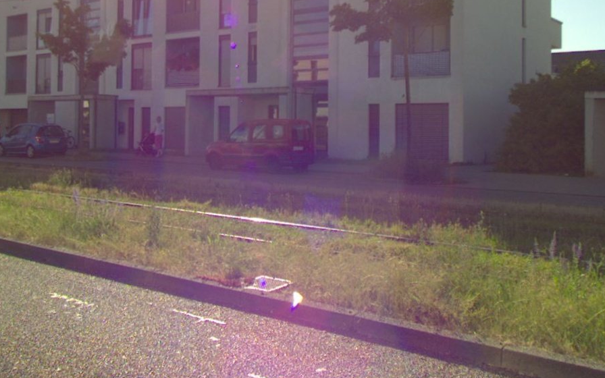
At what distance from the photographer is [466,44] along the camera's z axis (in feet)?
85.2

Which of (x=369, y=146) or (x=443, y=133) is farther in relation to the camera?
(x=369, y=146)

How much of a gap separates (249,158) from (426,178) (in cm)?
606

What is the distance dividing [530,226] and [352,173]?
11.7 meters

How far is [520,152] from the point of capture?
892 inches

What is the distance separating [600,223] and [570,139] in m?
12.5

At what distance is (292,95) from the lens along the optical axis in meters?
26.4

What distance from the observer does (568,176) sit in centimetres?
2162

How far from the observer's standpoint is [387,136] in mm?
27804

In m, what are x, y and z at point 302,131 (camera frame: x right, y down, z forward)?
(-0.03, -1.82, 21.94)

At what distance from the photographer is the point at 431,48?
28.0m

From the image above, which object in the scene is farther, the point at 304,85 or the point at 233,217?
the point at 304,85

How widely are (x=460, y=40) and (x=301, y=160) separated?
8.56 meters

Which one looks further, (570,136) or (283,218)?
(570,136)

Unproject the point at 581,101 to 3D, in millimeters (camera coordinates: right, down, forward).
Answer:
(9319, -2903, 23485)

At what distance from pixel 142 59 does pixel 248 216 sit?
1056 inches

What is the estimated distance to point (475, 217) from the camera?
1155 centimetres

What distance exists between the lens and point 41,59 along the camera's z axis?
4101 centimetres

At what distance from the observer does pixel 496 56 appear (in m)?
28.9

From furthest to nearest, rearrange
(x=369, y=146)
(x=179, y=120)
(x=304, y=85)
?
(x=179, y=120) > (x=304, y=85) > (x=369, y=146)

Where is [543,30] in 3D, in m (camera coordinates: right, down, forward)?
(11.95, -7.74, 34.33)

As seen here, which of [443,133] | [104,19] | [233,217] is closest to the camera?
[233,217]

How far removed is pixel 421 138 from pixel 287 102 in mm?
6568
